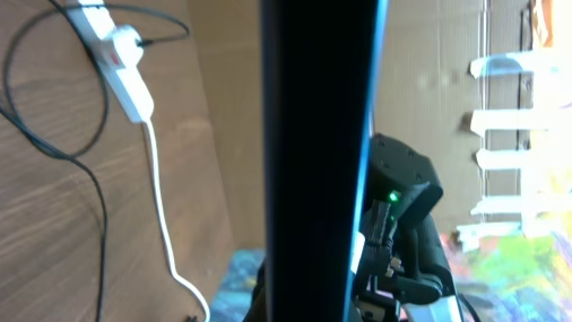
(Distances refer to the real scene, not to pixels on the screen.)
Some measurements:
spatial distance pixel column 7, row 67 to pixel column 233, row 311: 100.9 cm
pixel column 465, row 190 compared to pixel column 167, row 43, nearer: pixel column 167, row 43
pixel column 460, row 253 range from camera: 110.2 cm
